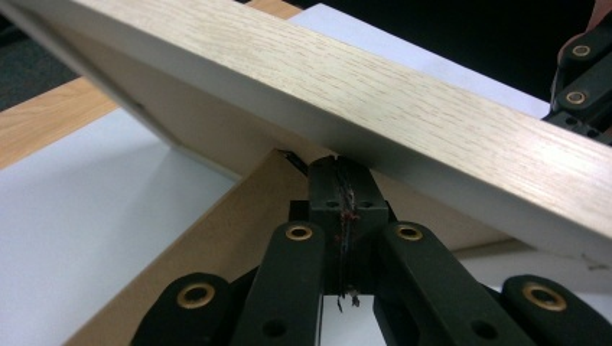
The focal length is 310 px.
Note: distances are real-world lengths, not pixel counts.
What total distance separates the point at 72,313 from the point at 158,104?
0.149m

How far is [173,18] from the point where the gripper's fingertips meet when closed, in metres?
0.084

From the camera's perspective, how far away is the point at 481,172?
87 millimetres

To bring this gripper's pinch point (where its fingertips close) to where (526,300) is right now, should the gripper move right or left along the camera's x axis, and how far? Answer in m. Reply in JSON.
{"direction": "right", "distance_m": 0.029}

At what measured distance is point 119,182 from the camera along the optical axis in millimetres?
266

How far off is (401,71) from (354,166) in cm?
3.5

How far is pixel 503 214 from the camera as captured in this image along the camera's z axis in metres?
0.094

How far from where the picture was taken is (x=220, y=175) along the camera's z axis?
0.282 m

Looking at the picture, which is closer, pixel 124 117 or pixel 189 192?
pixel 189 192

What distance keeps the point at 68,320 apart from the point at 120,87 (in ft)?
0.522

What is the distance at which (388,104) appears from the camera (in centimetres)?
9.8

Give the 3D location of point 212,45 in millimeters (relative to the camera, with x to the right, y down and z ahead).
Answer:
(-33, -45, 109)

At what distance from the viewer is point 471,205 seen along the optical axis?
100 mm

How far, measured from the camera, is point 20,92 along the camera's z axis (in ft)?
3.826

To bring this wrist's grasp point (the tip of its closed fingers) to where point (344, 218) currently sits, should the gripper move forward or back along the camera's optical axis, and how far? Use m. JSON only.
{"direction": "back", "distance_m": 0.032}

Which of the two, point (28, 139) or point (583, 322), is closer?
point (583, 322)

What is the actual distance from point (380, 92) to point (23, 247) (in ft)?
0.891

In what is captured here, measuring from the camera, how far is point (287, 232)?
7.3cm

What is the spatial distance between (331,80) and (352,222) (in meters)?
0.049

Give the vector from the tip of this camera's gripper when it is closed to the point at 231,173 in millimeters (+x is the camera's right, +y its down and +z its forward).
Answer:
(-77, -2, 170)

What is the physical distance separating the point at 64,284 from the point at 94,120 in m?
0.163

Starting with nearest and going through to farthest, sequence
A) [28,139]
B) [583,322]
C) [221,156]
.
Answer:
[583,322], [221,156], [28,139]

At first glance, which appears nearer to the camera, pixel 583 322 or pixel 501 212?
pixel 583 322

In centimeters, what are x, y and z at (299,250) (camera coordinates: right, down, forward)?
(-0.1, 1.6, 6.7)

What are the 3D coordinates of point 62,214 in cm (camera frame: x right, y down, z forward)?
(-19.0, 3.2, 24.3)

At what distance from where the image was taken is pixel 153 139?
299 millimetres

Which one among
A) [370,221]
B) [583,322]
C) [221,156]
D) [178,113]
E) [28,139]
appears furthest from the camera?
[28,139]
